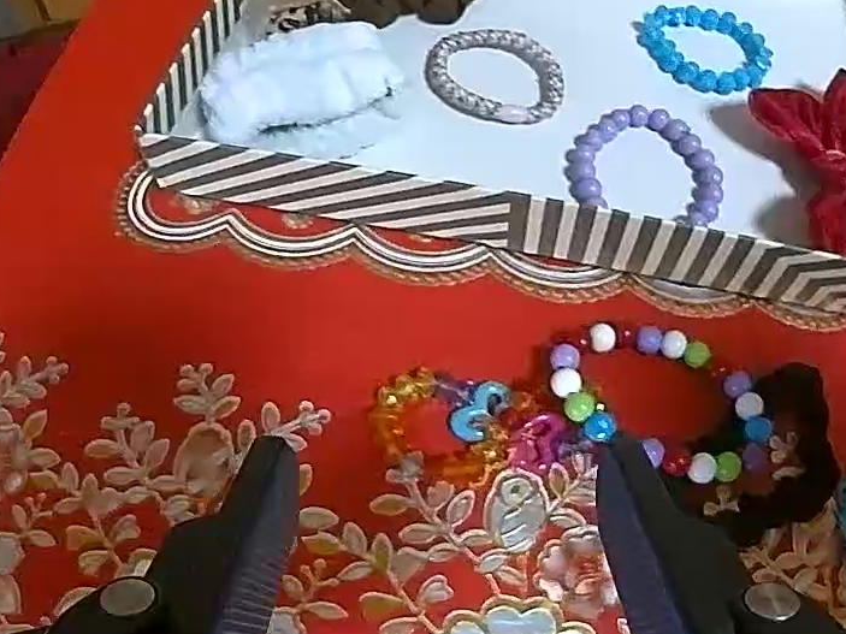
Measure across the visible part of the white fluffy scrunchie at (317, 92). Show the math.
Real size: about 7.8 cm
Opposite edges: (204, 119), (402, 74)
Size in pixels = sqrt((402 - 204)^2 + (119 - 74)^2) = 203 px
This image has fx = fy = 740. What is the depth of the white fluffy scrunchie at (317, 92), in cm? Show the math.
Depth = focal length * real size / size in pixels = 740 * 7.8 / 203 = 28.4 cm
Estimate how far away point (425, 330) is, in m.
0.26
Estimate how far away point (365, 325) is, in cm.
25.9
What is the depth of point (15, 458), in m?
0.23
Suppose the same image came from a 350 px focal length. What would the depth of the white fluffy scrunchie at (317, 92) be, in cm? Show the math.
Depth = focal length * real size / size in pixels = 350 * 7.8 / 203 = 13.4 cm
